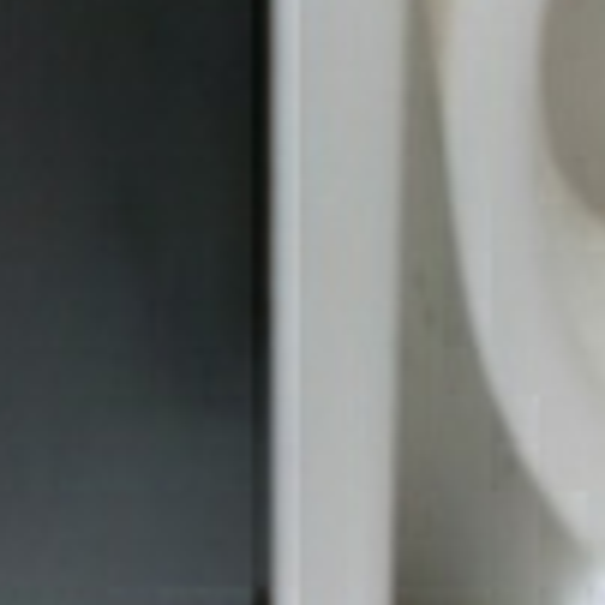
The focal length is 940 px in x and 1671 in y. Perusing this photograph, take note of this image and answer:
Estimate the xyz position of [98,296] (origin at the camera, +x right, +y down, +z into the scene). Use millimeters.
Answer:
(-21, 0, 98)

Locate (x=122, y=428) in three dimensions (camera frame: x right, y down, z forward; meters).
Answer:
(-0.019, 0.008, 0.102)

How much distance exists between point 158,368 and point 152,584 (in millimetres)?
15

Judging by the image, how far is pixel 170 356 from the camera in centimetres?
9.9

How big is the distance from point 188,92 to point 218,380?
18 millimetres

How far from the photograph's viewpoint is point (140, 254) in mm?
97

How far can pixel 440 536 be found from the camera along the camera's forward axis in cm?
7.8

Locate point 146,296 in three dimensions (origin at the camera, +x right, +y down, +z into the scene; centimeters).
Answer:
(-1.6, 0.0, 9.8)

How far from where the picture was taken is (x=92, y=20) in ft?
0.30

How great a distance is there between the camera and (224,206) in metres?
0.10

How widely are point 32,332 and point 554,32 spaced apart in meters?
0.06

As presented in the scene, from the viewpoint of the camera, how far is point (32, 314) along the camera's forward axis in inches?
3.93

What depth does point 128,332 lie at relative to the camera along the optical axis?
0.325ft

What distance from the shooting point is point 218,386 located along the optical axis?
0.326 feet

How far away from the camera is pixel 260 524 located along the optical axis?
0.338ft
